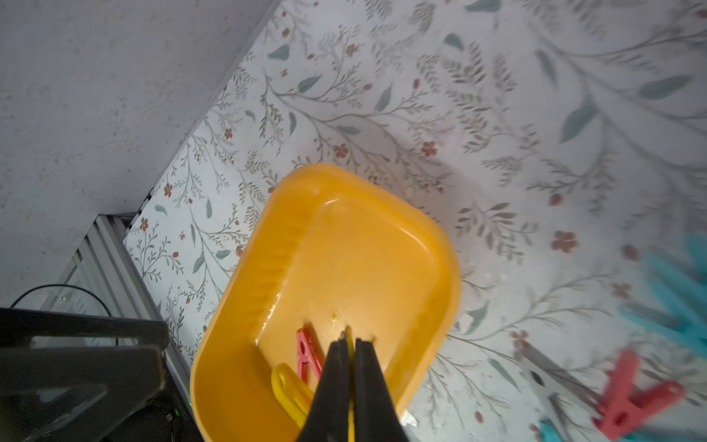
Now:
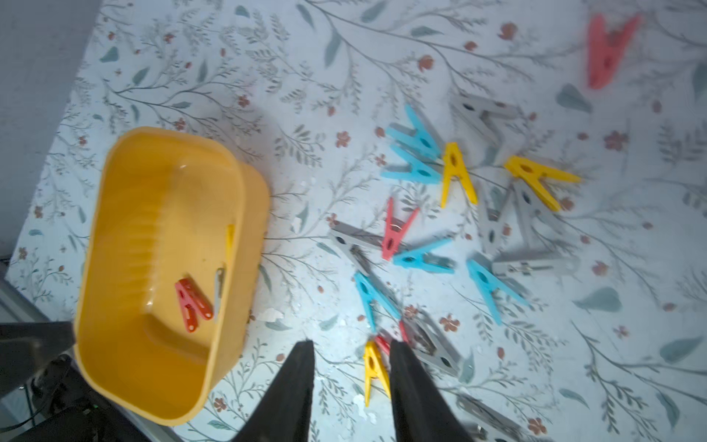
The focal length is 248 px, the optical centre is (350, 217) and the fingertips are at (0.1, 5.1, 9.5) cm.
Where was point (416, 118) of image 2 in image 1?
[702, 254]
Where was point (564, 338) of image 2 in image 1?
out of view
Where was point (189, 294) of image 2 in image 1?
[310, 350]
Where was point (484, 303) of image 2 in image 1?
out of view
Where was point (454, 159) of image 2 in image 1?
out of view
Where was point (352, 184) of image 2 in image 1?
[565, 305]
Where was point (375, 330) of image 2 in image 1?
out of view
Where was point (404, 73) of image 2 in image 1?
[697, 186]
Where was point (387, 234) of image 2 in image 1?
[616, 400]
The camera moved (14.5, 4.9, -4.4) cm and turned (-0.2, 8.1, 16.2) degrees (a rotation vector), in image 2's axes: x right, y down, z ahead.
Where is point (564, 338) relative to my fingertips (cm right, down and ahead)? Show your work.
In image 1: out of view, so can't triangulate
Depth: about 21.2 cm
Right of the camera: about 18.4 cm
Down from the camera: about 9.7 cm
From the fingertips = (right, down, depth) - fingertips = (18.4, 9.7, 21.2) - (0.1, 5.1, 9.5) = (18.3, 4.6, 11.7) cm
Is that point where the fingertips would close? no
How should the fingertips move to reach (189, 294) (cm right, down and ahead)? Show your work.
In image 1: (310, 350)
Lens distortion: small
Without the rotation = (310, 350) rotated by (0.2, -8.1, -16.2) degrees = (314, 363)
Parallax in x = 314 - 189 = 125 px
Pixels from centre = 314 - 350 = -36 px
Depth = (focal length * move right - pixels from centre * move ahead) / parallax = (248 * 14.5 - (-36) * (-4.4)) / 125 = (3596 - 158.4) / 125 = 3437.6 / 125 = 27.5 cm
Right of the camera: about -17.9 cm
Down from the camera: about 8.0 cm
From the fingertips = (right, down, depth) - fingertips = (-17.9, 8.0, 27.5) - (0.1, 5.1, 9.5) = (-18.0, 2.9, 18.0) cm
Is that point where the fingertips would close? no
